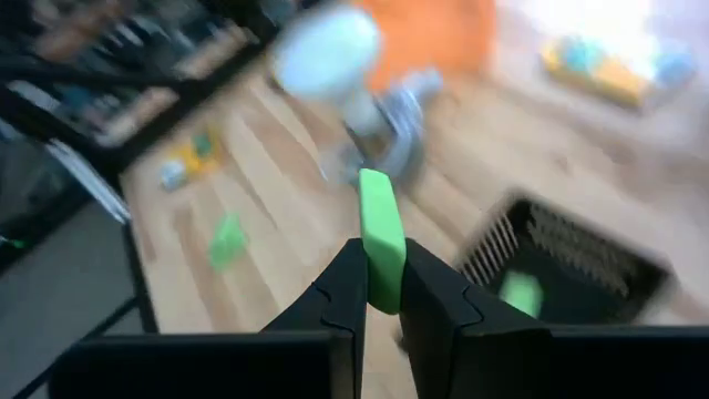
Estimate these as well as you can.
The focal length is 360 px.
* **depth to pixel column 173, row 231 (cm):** 51
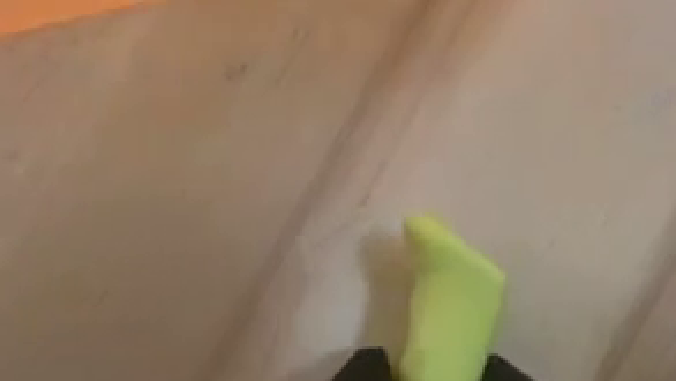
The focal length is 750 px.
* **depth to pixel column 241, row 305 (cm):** 11
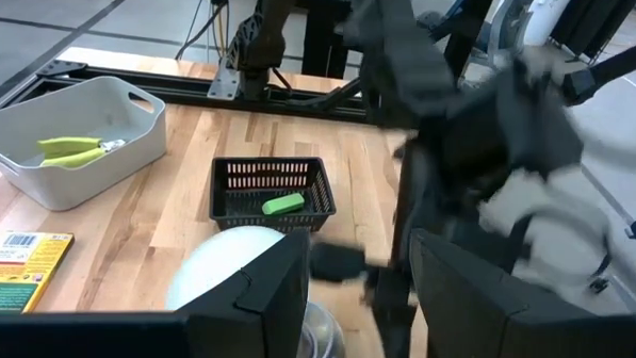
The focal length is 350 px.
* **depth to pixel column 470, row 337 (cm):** 7
